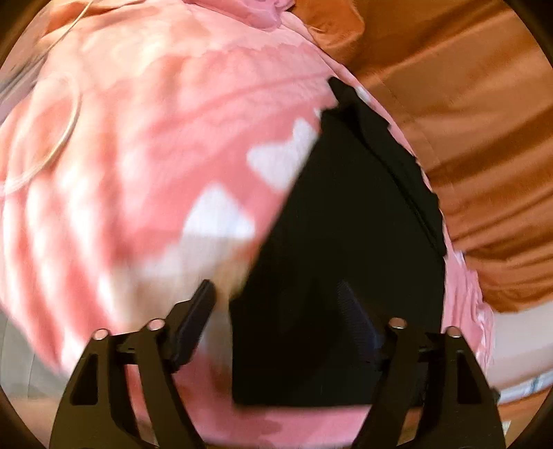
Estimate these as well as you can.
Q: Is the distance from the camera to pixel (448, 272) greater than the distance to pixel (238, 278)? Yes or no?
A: yes
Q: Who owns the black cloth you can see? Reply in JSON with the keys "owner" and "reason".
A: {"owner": null, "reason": "The photo can't show who owns it, so I can't tell."}
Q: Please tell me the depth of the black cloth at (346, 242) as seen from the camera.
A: about 19.9 cm
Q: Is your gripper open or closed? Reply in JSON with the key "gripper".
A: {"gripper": "open"}
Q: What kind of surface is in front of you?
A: It is a soft fabric surface with a pink and white pattern.
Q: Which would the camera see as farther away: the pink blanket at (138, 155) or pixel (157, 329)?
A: the pink blanket at (138, 155)
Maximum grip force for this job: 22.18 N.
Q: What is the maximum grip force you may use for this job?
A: The maximum grip force for this job is 22.18 N.
